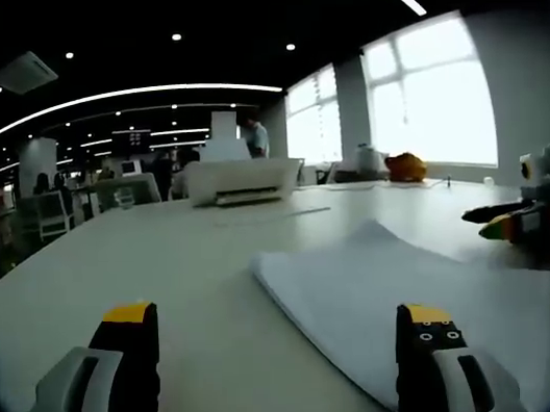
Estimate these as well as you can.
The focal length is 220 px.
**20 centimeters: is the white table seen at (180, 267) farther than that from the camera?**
Yes.

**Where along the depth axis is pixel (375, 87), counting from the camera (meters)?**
About 2.473 meters.

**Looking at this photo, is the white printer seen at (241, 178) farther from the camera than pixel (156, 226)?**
Yes.

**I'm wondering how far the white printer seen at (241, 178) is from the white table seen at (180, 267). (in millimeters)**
About 569 millimeters.

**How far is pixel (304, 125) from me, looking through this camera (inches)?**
About 162.8 inches.

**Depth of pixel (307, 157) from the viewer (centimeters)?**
About 418.1 centimeters.

